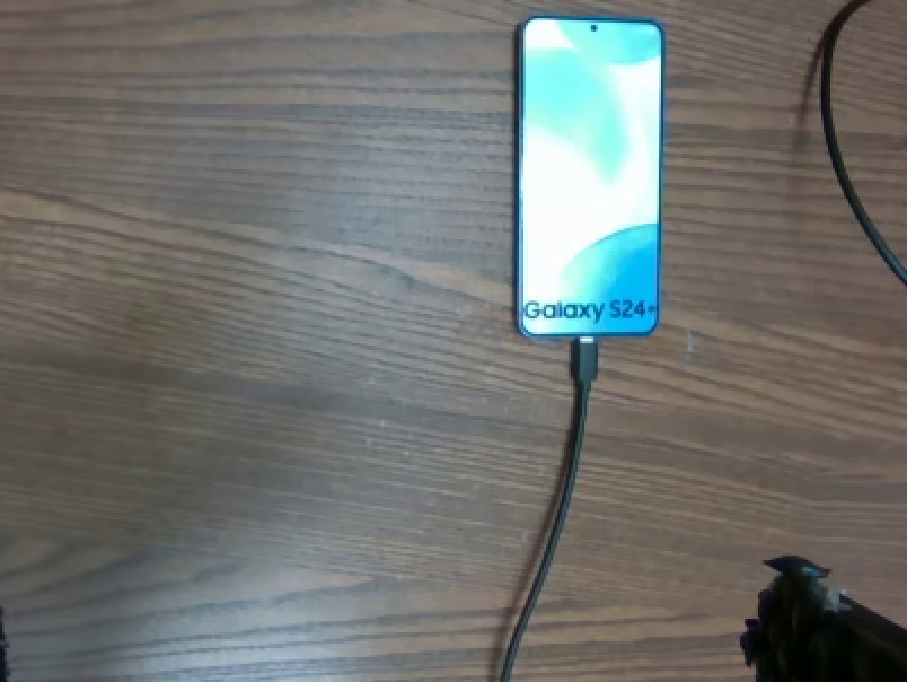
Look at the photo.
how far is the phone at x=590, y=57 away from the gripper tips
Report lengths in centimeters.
Looks like 34.2 centimeters.

